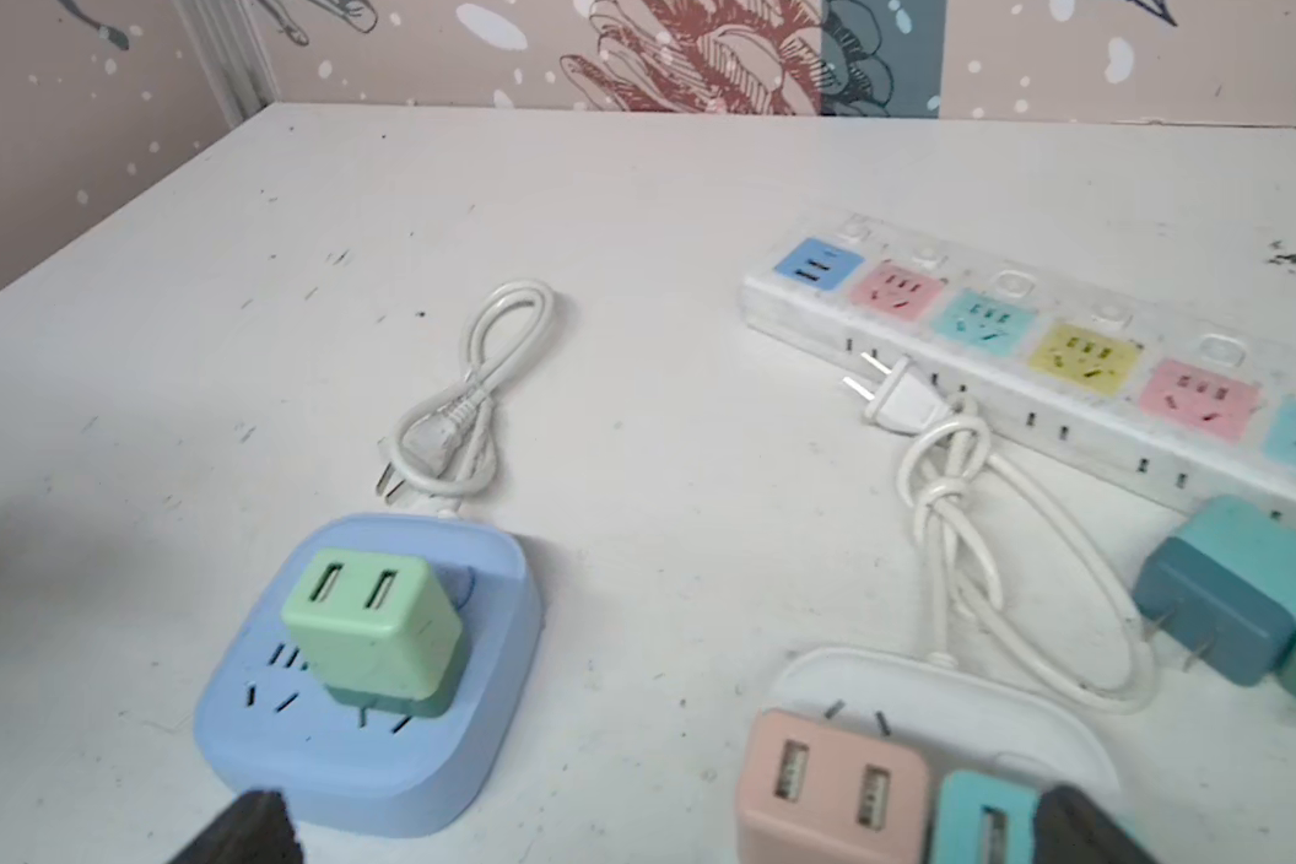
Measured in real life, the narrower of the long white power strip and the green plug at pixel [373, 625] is the green plug.
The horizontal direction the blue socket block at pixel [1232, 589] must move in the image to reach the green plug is left.
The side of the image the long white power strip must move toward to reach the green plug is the left.
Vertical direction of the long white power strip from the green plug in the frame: up
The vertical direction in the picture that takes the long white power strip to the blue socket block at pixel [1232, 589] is down.
